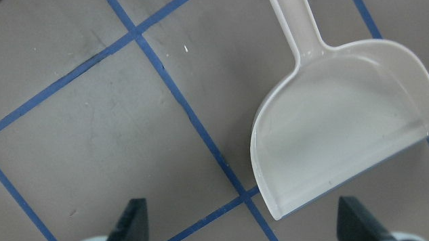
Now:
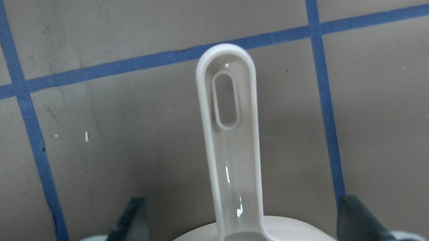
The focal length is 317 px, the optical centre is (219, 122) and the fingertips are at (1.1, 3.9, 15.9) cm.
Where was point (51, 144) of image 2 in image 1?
[166, 62]
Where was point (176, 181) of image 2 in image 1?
[253, 57]
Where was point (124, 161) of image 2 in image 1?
[215, 56]
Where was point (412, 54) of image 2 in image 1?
out of view
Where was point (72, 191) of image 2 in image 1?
[190, 88]
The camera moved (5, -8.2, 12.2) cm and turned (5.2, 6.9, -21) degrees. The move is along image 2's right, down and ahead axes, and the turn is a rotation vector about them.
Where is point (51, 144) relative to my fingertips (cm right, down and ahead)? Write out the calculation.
Same point in image 1: (166, 62)
Lens distortion: small
Corrected for the turn = (166, 62) rotated by (-5.2, -6.9, 21) degrees = (148, 68)
Parallax in x = 148 − 51 = 97 px
Pixels from centre = 148 − 219 = -71 px
Depth = (focal length × move right − pixels from centre × move ahead) / parallax = (317 × 5 − (-71) × 12.2) / 97 = (1585 − (-866.2)) / 97 = 2451.2 / 97 = 25.3 cm
Right of the camera = (x − centre x) × depth / focal length = (51 − 219) × 25.3 / 317 = -13.4 cm
Down from the camera = (y − centre y) × depth / focal length = (144 − 122) × 25.3 / 317 = 1.8 cm
Offset = (right, down, depth) − fingertips = (-13.4, 1.8, 25.3) − (1.1, 3.9, 15.9) = (-14.5, -2.1, 9.4) cm
Between the fingers? no
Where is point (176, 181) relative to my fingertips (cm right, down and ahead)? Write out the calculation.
Same point in image 1: (253, 57)
Lens distortion: small
Corrected for the turn = (253, 57) rotated by (-5.2, -6.9, 21) degrees = (231, 96)
Parallax in y = 96 − 181 = -85 px
Pixels from centre = 96 − 122 = -26 px
Depth = (focal length × move down − pixels from centre × move ahead) / parallax = (317 × (-8.2) − (-26) × 12.2) / (-85) = (-2599.4 − (-317.2)) / (-85) = -2282.2 / (-85) = 26.8 cm
Right of the camera = (x − centre x) × depth / focal length = (176 − 219) × 26.8 / 317 = -3.6 cm
Down from the camera = (y − centre y) × depth / focal length = (181 − 122) × 26.8 / 317 = 5.0 cm
Offset = (right, down, depth) − fingertips = (-3.6, 5.0, 26.8) − (1.1, 3.9, 15.9) = (-4.7, 1.1, 10.9) cm
Between the fingers? no
